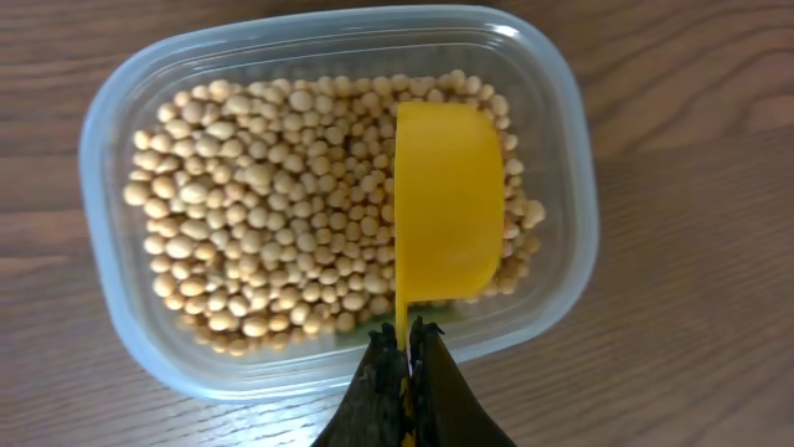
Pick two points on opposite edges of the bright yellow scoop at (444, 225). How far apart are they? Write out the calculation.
Actual span ≈ 2.8 cm
Edge pixels: (396, 225), (503, 225)
Span in pixels = 503 - 396 = 107 px
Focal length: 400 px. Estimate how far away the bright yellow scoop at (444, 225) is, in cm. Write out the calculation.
Distance = focal length · actual span / span in pixels = 400 · 2.8 / 107 = 10.5 cm
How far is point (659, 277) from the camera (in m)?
0.228
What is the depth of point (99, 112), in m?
0.115
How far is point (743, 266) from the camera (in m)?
0.237
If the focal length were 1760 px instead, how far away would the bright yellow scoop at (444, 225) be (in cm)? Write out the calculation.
Distance = focal length · actual span / span in pixels = 1760 · 2.8 / 107 = 46.1 cm
